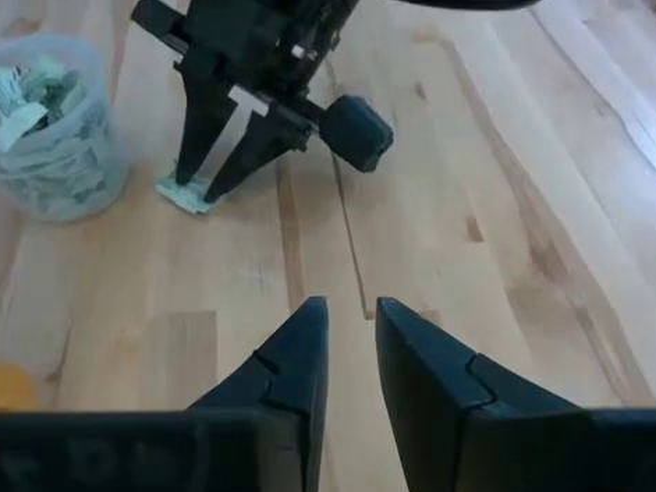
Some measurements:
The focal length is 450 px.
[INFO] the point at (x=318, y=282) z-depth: 283 mm
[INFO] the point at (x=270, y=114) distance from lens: 280 mm
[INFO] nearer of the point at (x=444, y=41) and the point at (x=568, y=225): the point at (x=568, y=225)
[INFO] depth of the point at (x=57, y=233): 305 mm
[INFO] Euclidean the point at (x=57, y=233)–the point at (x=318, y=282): 183 mm
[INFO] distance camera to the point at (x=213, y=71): 277 mm
